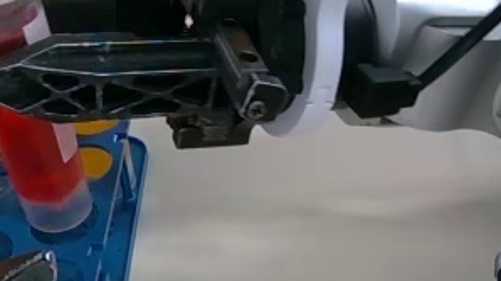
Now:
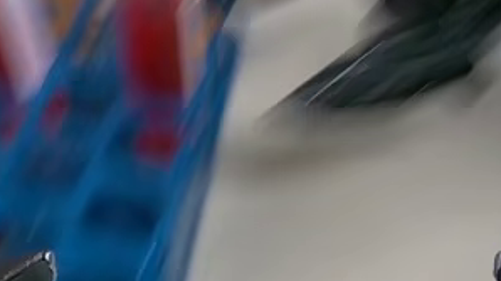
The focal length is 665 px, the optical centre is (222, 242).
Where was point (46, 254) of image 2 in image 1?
on the gripper
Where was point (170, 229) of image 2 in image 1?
out of view
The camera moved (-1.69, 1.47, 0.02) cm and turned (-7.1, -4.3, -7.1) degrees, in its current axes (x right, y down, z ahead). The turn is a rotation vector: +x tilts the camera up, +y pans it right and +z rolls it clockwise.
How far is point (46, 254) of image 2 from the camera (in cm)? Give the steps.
Same point in image 1: it moves with the camera, so can't triangulate
Depth by eye ≈ 10.1 cm
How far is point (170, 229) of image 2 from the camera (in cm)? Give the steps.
Same point in image 1: out of view, so can't triangulate
Depth by eye ≈ 22.3 cm
